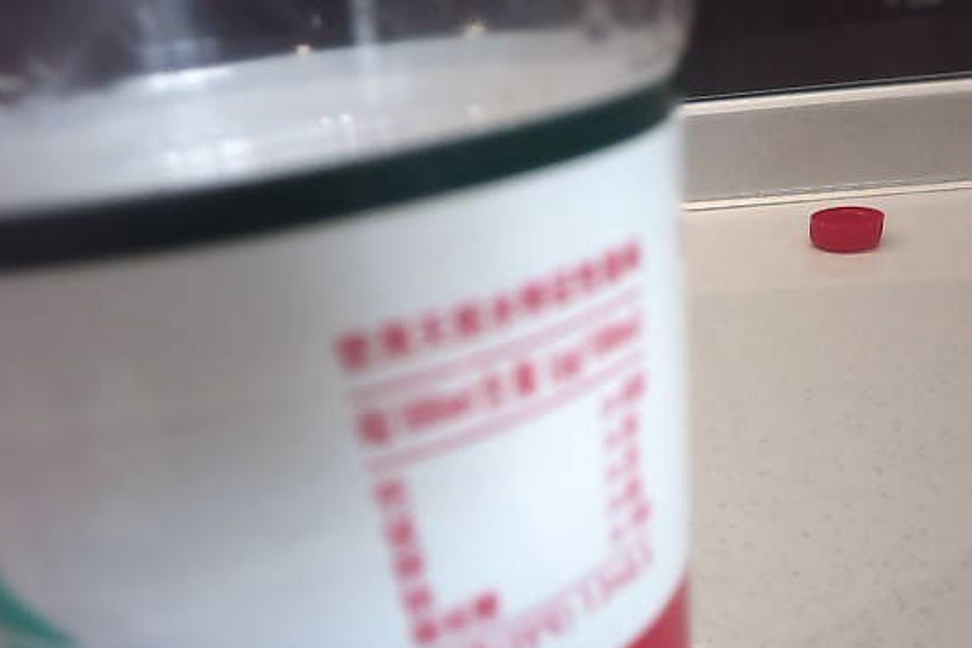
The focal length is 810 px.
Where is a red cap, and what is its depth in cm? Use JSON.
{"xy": [846, 227], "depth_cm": 38.6}
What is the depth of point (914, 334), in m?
0.307
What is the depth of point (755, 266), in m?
0.388
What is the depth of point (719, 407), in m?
0.275
